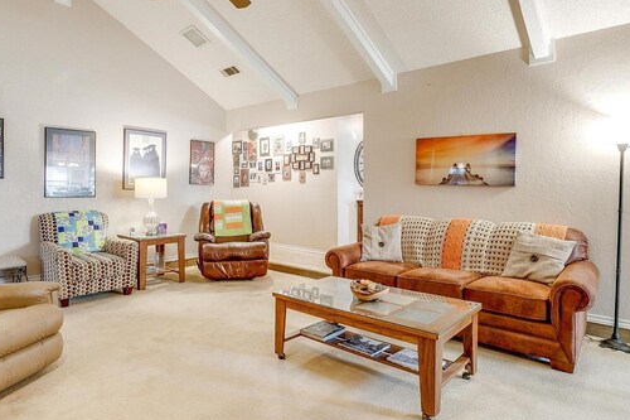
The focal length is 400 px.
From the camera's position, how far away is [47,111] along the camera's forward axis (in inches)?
178

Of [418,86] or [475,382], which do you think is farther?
[418,86]

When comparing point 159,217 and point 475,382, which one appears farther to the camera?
point 159,217

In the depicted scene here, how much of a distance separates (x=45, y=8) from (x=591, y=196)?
20.0ft

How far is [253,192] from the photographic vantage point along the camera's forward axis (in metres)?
6.91

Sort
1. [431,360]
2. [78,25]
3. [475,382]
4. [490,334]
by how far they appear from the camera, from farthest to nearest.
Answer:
[78,25] > [490,334] > [475,382] > [431,360]

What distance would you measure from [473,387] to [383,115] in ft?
10.5

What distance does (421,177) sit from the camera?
4.57m

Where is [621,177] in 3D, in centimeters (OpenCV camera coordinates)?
(240, -27, 328)

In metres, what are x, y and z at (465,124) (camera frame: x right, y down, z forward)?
(1.58, -0.91, 4.25)

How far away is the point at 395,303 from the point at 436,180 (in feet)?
6.92

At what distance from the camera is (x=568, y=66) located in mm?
3635

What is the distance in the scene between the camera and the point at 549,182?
3.81m

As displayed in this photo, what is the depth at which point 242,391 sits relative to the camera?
2431mm

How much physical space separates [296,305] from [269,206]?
13.5 ft

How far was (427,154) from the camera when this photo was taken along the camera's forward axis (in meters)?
4.50

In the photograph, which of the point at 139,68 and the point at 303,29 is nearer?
the point at 303,29

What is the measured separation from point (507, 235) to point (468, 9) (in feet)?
6.82

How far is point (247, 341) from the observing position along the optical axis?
3.19m

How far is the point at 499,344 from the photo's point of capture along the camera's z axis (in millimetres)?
3114

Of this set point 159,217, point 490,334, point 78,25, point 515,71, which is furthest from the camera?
point 159,217

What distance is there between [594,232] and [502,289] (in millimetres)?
1182

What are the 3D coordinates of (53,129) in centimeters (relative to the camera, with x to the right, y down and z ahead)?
(-317, -98, 457)
